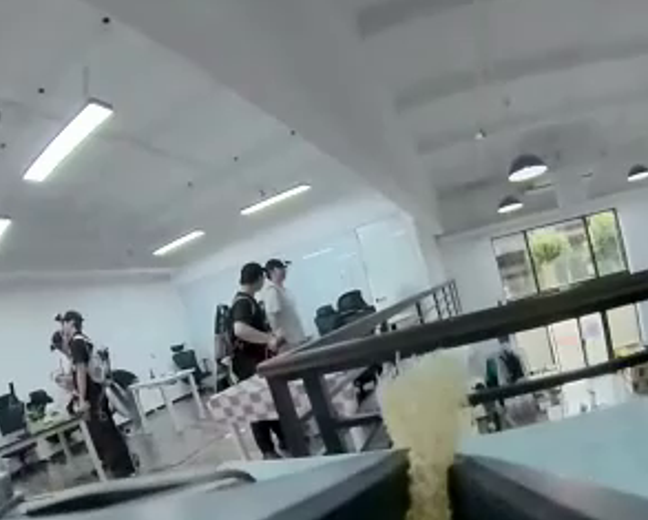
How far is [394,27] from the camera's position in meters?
2.958

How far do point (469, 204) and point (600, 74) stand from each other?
3.312 meters

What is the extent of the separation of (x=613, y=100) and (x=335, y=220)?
4.890 meters

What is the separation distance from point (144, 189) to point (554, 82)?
5.838 m

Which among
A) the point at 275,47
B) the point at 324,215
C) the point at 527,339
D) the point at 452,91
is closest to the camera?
the point at 275,47

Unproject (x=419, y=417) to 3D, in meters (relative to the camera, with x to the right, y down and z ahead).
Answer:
(0.028, 0.050, 0.096)

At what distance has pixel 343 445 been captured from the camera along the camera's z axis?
1015 mm

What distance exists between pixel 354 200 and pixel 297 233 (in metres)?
1.032

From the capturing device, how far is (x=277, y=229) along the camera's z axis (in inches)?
218.10

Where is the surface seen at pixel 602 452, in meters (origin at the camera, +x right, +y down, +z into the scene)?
(0.453, 0.334, 0.376)

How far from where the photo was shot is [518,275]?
5406 mm

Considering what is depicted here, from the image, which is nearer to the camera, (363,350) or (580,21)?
(363,350)

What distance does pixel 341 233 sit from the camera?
509.3cm

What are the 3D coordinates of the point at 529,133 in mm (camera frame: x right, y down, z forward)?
(3342, -2278, 4808)

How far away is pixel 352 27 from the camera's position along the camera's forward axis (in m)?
2.914

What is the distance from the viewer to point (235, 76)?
1400 mm

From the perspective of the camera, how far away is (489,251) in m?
5.723

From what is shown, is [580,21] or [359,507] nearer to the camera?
[359,507]

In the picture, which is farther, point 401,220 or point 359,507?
point 401,220

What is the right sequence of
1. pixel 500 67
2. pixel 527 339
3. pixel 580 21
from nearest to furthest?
pixel 580 21 → pixel 500 67 → pixel 527 339

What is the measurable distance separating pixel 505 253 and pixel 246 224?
4.614 meters

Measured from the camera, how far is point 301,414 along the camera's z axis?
1.148m

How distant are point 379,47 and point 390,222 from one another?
235.8 cm
